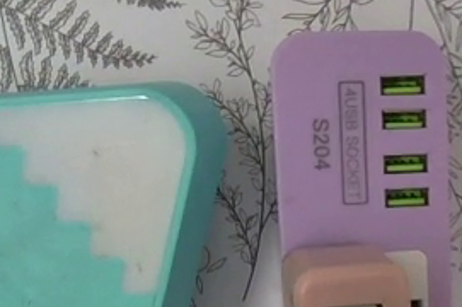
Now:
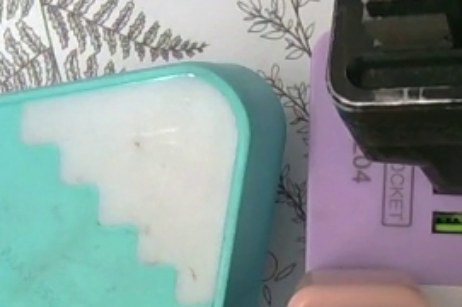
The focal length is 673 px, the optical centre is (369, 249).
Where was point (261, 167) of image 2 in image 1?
[204, 178]
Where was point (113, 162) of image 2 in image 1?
[72, 167]
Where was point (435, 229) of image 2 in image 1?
moved
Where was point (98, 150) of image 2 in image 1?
[59, 155]
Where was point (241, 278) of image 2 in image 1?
[180, 272]
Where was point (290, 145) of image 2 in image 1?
[227, 153]
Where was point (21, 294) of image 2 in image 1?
out of view
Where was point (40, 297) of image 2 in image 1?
out of view
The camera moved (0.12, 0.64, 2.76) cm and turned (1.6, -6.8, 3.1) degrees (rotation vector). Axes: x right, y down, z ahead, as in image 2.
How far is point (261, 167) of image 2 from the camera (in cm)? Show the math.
Match in image 1: (204, 178)
Lens distortion: small
Corrected for the turn = (204, 178) rotated by (-1.6, 6.8, -3.1) degrees = (284, 205)
Parallax in y = 205 − 167 = 38 px
Pixels from centre = 205 − 249 = -44 px
Depth = (focal length × move down − pixels from centre × move ahead) ÷ parallax = (673 × 0.64 − (-44) × 2.76) ÷ 38 = (430.72 − (-121.44)) ÷ 38 = 552.16 ÷ 38 = 14.5 cm
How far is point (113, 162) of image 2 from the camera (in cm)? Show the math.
Match in image 1: (72, 167)
Lens distortion: small
Corrected for the turn = (72, 167) rotated by (-1.6, 6.8, -3.1) degrees = (160, 202)
Parallax in x = 160 − 113 = 47 px
Pixels from centre = 160 − 369 = -209 px
Depth = (focal length × move right − pixels from centre × move ahead) ÷ parallax = (673 × 0.12 − (-209) × 2.76) ÷ 47 = (80.76 − (-576.84)) ÷ 47 = 657.6 ÷ 47 = 14.0 cm
